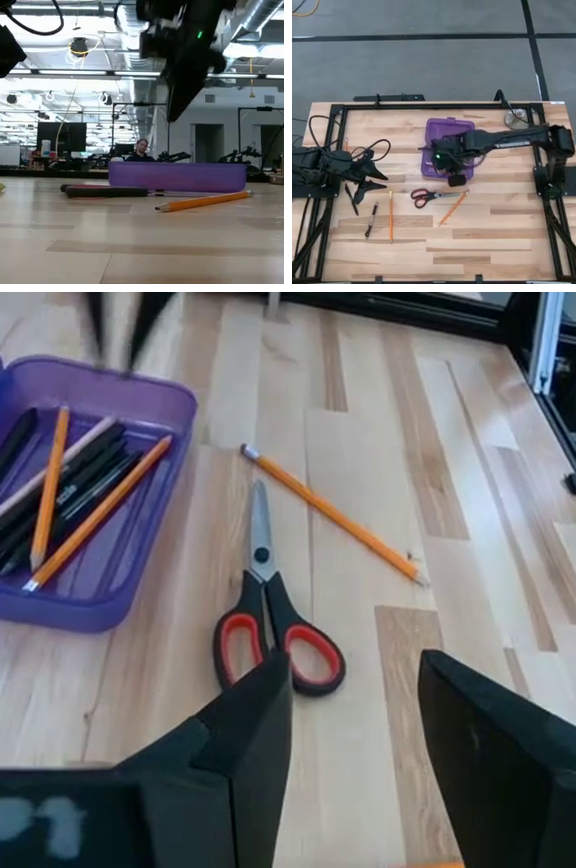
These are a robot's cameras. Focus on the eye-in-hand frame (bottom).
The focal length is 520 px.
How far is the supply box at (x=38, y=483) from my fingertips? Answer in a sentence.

I'd put it at 0.322 m.

